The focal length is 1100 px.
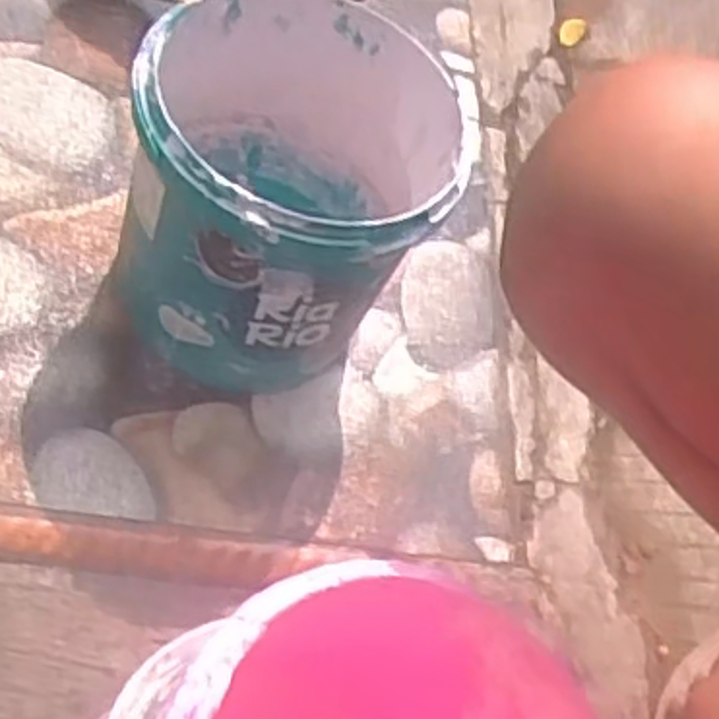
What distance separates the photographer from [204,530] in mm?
568

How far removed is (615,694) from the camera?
1.927 ft

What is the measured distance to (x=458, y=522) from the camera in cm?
61.9

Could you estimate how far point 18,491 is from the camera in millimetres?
547

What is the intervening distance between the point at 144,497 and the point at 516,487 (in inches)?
8.48

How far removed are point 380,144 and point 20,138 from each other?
8.77 inches

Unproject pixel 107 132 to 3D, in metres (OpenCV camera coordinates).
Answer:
(-0.158, -0.142, 0.687)

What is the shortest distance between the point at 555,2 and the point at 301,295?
20.30 inches

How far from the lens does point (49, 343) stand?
0.597m

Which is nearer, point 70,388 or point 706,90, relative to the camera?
point 706,90

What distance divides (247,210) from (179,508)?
172mm

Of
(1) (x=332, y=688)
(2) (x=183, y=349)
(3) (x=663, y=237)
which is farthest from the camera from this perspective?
(2) (x=183, y=349)

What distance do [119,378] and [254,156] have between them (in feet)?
0.536

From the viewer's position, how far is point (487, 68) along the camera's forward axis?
33.15 inches

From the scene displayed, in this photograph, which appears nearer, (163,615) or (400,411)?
(163,615)

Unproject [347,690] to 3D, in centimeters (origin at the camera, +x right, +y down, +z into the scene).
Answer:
(-0.5, 15.6, 52.9)

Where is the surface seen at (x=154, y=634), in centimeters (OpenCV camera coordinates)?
(-10.2, 13.6, 55.3)

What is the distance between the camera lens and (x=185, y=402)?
606mm

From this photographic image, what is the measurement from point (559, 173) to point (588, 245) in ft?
0.082

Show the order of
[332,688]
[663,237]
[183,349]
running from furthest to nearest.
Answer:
[183,349] > [332,688] > [663,237]

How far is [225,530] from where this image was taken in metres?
0.571

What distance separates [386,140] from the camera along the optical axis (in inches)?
24.15

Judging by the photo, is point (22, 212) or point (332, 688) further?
point (22, 212)
